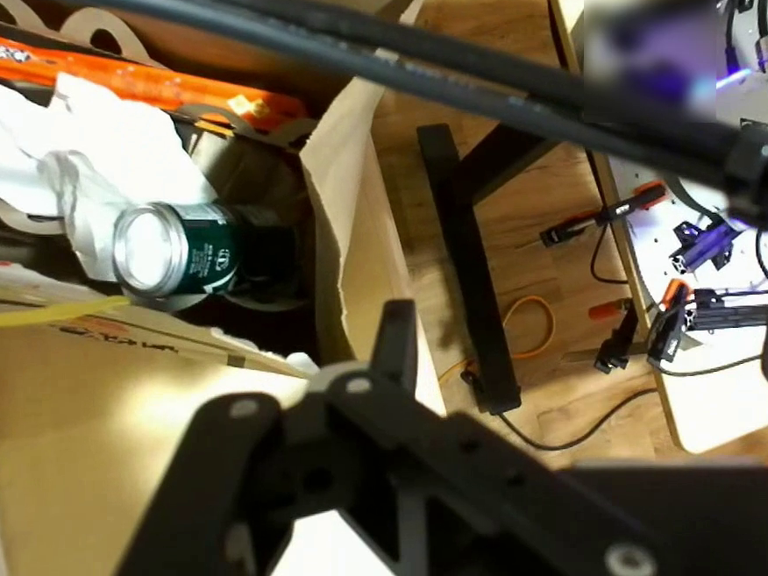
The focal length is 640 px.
<question>Would you say the can at (204, 248) is wider than 0.04 m?</question>
<answer>Yes.</answer>
<question>Tell me how long the can at (204, 248) is, end to end. Give it in m. Round it. Number only.</question>
<answer>0.11</answer>
<question>How far off is the can at (204, 248) from whoever took this picture in m? Round it. Number only.</question>
<answer>0.38</answer>
